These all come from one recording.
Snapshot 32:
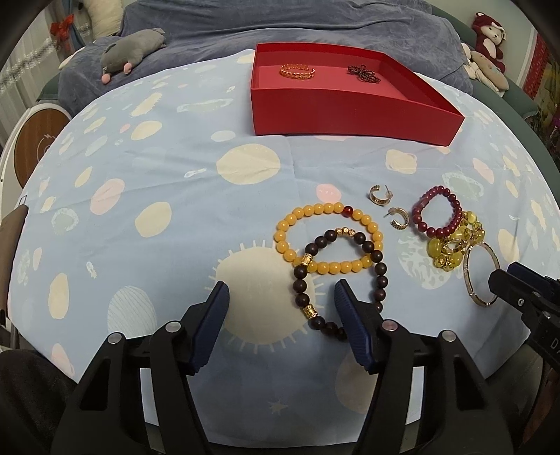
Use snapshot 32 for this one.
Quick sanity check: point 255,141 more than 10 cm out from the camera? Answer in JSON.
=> {"estimate": true}
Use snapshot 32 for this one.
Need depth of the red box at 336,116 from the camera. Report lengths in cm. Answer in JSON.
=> {"estimate_cm": 17.4}
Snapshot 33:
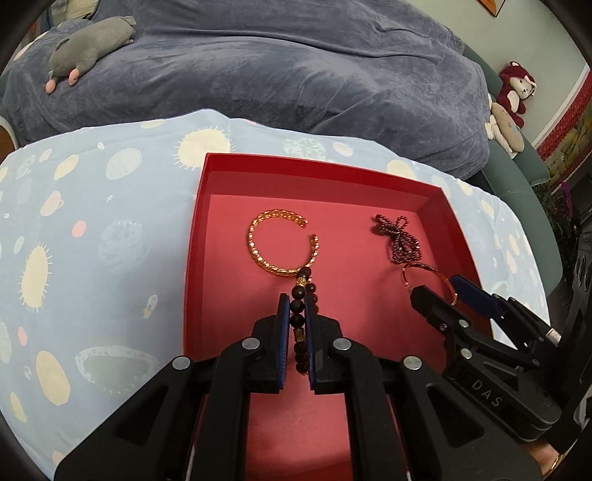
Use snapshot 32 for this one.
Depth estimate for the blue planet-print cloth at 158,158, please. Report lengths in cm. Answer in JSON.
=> {"estimate_cm": 18.5}
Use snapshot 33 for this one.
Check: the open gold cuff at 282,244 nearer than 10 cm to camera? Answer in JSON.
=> {"estimate": false}
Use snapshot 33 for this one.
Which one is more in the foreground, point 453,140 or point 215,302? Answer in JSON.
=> {"estimate": "point 215,302"}
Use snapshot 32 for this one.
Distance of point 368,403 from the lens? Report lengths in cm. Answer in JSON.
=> {"estimate_cm": 8.5}
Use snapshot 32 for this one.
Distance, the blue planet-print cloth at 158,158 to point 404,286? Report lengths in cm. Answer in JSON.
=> {"estimate_cm": 24.1}
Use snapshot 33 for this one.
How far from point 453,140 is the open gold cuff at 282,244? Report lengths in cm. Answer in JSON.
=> {"estimate_cm": 96.0}
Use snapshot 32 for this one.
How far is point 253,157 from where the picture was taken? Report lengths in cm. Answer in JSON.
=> {"estimate_cm": 17.8}
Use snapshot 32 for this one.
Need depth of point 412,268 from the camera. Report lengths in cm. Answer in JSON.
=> {"estimate_cm": 12.7}
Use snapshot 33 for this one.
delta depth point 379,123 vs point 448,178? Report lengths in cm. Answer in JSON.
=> {"estimate_cm": 32.3}
